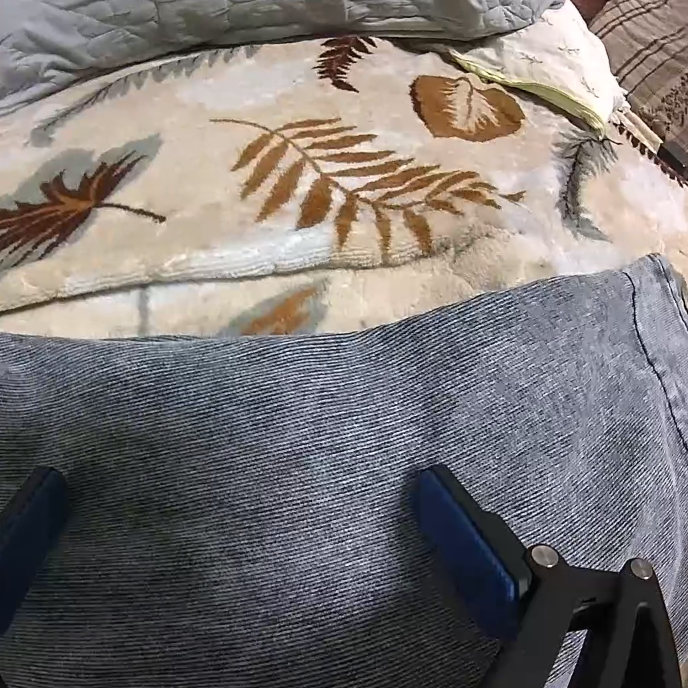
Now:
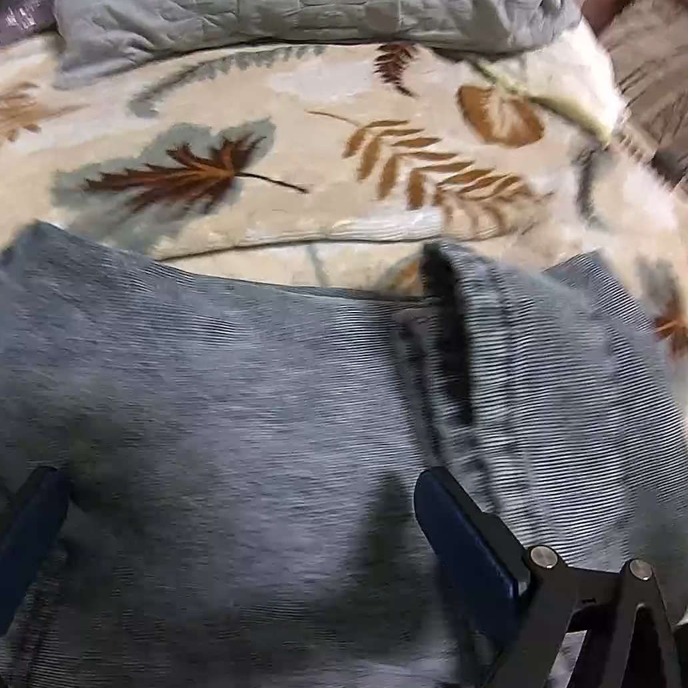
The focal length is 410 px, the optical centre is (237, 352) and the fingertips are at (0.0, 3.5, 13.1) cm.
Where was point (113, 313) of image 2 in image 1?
out of view
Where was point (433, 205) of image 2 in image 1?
[334, 220]
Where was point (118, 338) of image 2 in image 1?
out of view
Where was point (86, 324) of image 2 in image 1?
out of view
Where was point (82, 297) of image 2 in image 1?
out of view
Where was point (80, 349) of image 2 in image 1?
out of view
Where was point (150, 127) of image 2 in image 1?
[39, 157]
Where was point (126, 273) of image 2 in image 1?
out of view
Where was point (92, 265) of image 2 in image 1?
out of view
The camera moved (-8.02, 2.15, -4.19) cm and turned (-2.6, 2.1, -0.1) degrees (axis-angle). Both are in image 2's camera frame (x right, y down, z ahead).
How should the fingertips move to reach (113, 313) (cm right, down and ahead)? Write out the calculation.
Same point in image 1: out of view, so can't triangulate
Depth ≈ 14.1 cm
Right of the camera ≈ -4.5 cm
Down from the camera ≈ -1.4 cm
Offset = (right, down, depth) - fingertips = (-4.5, -1.4, 14.1) - (0.0, 3.5, 13.1) = (-4.5, -4.9, 1.0) cm
Between the fingers? no
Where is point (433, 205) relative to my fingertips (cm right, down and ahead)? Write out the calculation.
Same point in image 1: (334, 220)
Lens distortion: too large to triangulate
Depth ≈ 21.7 cm
Right of the camera ≈ 11.9 cm
Down from the camera ≈ -9.0 cm
Offset = (right, down, depth) - fingertips = (11.9, -9.0, 21.7) - (0.0, 3.5, 13.1) = (11.9, -12.5, 8.6) cm
Between the fingers? no
